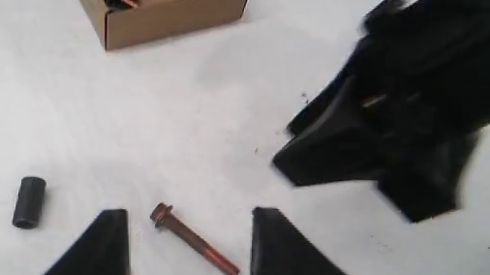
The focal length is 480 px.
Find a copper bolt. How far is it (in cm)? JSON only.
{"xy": [161, 216], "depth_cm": 34.3}
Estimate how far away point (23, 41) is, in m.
0.442
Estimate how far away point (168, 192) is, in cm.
37.0
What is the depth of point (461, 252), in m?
0.373
